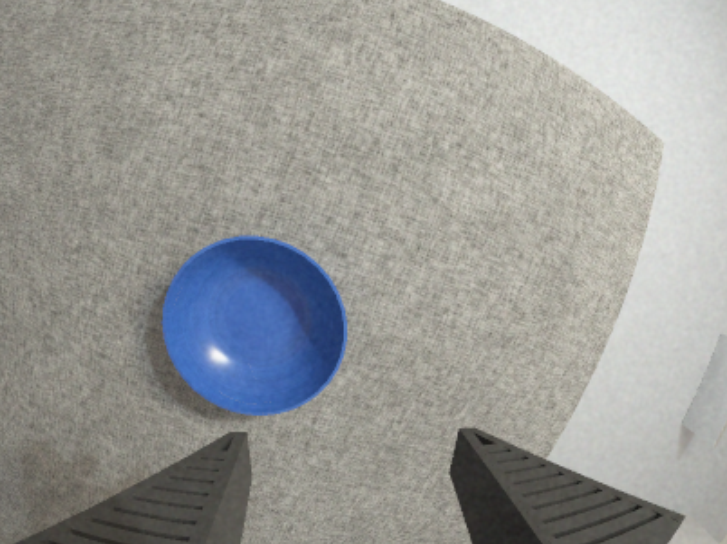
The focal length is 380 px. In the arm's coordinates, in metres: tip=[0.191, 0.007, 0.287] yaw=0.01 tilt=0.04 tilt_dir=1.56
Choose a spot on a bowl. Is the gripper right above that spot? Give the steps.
Bowl: pixel (254, 326)
Going straight down, the gripper lands at: (331, 291)
Error right in the image ~ -0.074 m
Error up in the image ~ -0.044 m
Image right, in the arm's axes = (cos(yaw), sin(yaw)) = (cos(0.01), sin(0.01)) = (1.000, 0.010)
Image up, in the arm's axes = (-sin(yaw), cos(yaw)) = (-0.010, 1.000)
Move = error right * image right + error up * image up = -0.074 * (1.000, 0.010) + (-0.044) * (-0.010, 1.000) = (-0.074, -0.045) m
New position = tip + move = (0.191, 0.007) + (-0.074, -0.045) = (0.117, -0.038) m
Length of the move = sqrt((-0.074)**2 + (-0.045)**2) = 0.087 m
Lined up (within 0.02 m)? 0.087 >= 0.02, so no
